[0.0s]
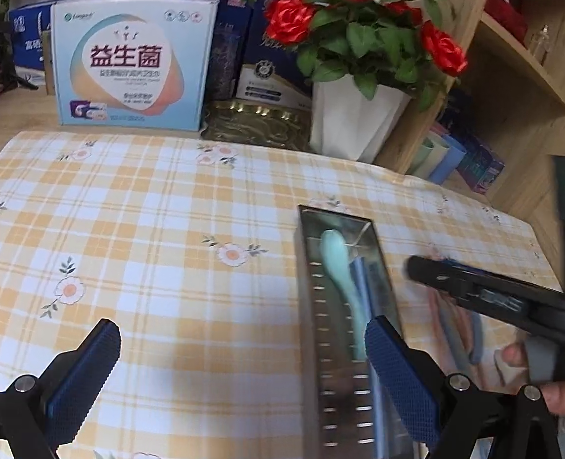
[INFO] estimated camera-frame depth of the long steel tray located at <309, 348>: 234 millimetres
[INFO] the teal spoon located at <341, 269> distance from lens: 321 millimetres
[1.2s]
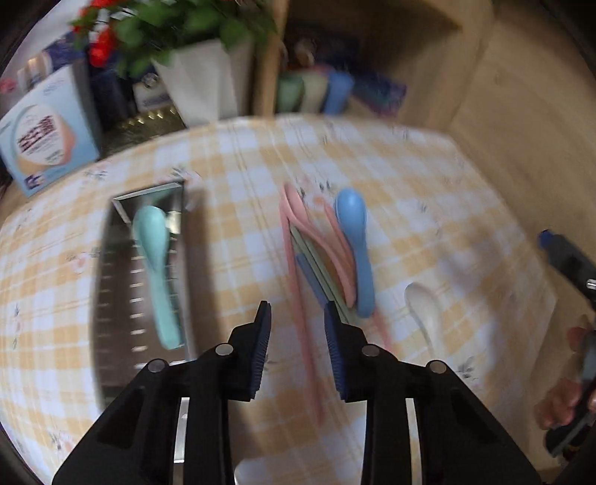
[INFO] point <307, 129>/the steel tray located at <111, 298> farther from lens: point <307, 129>
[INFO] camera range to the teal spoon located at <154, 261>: 187 millimetres
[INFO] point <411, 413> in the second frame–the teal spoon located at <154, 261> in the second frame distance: 282 millimetres
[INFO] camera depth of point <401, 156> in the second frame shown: 382 millimetres
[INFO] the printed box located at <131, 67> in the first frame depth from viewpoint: 393 millimetres
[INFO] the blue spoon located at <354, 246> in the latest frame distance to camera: 230 millimetres
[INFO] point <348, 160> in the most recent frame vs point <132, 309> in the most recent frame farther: point <348, 160> in the most recent frame
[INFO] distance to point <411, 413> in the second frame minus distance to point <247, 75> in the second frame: -149 millimetres
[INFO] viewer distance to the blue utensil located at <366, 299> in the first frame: 294 millimetres
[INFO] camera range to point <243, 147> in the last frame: 317 millimetres
